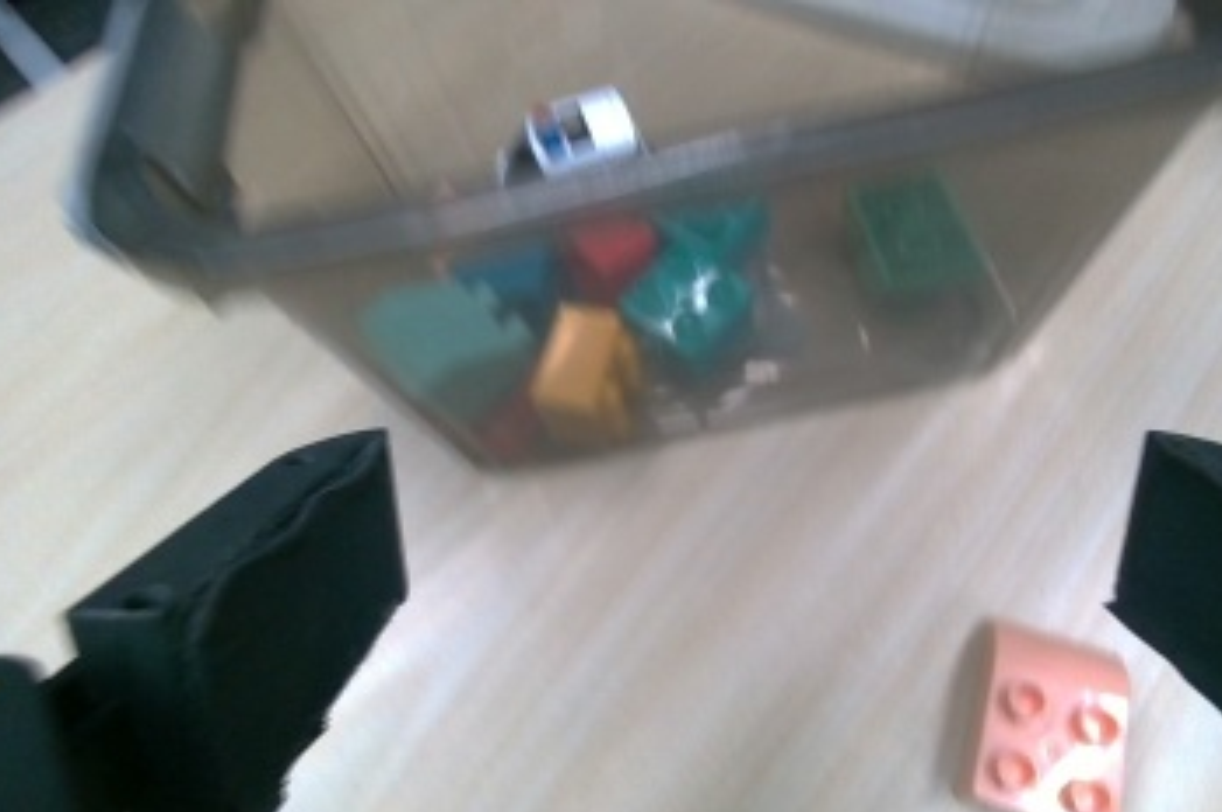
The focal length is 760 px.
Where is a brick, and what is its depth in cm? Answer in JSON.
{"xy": [1048, 726], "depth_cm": 17.8}
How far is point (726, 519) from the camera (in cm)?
23.1
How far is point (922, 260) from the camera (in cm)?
17.1
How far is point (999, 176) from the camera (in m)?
0.149
